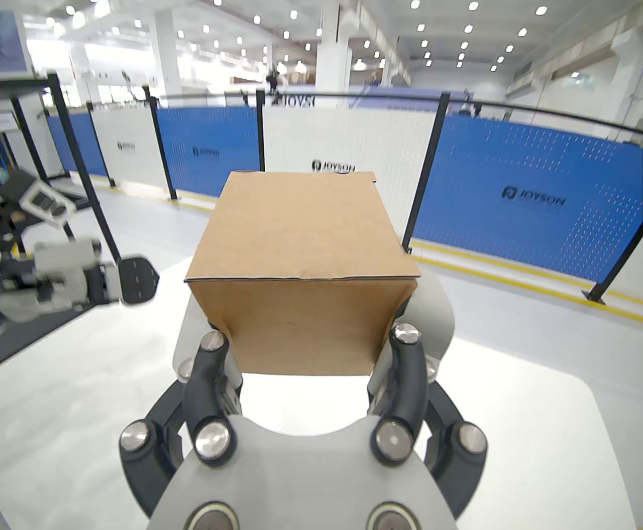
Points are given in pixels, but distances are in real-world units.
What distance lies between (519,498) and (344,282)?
421mm

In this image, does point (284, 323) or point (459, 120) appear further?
point (459, 120)

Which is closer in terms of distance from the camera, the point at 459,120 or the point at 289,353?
the point at 289,353

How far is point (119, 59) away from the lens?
12.798ft

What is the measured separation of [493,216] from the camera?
161.9 centimetres

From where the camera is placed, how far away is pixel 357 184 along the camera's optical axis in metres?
0.12

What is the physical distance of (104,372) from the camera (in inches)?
15.94

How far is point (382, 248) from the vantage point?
0.301 feet

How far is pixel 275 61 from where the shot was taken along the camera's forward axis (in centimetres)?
511.0

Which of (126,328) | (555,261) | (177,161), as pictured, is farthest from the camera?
(177,161)

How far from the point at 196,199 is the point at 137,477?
2566mm

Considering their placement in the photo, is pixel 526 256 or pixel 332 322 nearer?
pixel 332 322

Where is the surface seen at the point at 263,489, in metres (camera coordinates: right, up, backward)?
(-0.011, -0.047, -0.050)

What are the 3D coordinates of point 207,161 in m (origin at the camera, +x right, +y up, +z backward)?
(-0.959, 0.883, -2.072)

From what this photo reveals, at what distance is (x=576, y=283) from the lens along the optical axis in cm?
173.2

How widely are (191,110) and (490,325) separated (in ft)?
8.81

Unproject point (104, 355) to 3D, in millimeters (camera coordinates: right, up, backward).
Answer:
(-391, -166, -431)

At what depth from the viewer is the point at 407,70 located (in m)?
5.54

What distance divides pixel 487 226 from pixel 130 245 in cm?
250.5

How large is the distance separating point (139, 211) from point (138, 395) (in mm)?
2312

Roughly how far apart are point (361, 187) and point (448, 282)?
1903 mm

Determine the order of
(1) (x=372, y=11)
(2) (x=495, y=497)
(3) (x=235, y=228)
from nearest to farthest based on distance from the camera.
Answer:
1. (3) (x=235, y=228)
2. (2) (x=495, y=497)
3. (1) (x=372, y=11)

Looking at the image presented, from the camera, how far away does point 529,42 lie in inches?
155.61
